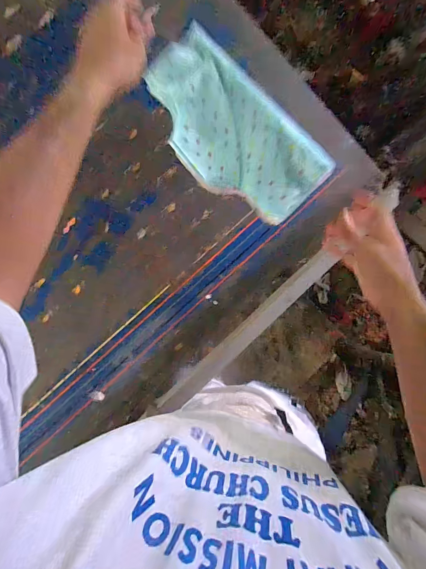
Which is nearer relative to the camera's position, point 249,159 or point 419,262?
point 249,159

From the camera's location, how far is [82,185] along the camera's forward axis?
22.44 inches

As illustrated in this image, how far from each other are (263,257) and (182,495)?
1.425ft

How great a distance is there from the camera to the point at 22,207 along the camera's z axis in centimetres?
31.0

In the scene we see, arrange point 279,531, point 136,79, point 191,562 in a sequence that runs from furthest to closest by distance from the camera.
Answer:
1. point 136,79
2. point 279,531
3. point 191,562

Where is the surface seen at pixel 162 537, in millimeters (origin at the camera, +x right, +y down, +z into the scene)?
(-37, 187, 229)

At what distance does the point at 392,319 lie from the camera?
37.9cm

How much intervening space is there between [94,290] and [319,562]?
505 millimetres

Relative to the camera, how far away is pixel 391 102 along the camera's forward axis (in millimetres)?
1010

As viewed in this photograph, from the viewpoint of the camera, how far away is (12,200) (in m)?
0.302

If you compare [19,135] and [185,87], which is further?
[185,87]

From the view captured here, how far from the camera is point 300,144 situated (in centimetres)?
46.7

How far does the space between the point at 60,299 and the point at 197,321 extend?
10.14 inches

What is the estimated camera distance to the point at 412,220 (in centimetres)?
161.1

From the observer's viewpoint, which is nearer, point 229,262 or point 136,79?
point 136,79

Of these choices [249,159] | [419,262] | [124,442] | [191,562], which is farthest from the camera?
[419,262]

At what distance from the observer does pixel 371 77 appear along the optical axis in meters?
1.007

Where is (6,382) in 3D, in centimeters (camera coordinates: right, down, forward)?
(-16.6, 7.8, 24.9)

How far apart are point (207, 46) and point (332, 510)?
63.2cm

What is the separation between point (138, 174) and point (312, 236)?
0.353 meters

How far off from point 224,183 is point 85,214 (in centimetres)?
26.9

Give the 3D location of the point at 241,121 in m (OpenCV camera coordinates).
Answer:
(0.045, -0.260, 0.495)

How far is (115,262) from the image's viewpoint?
585 mm
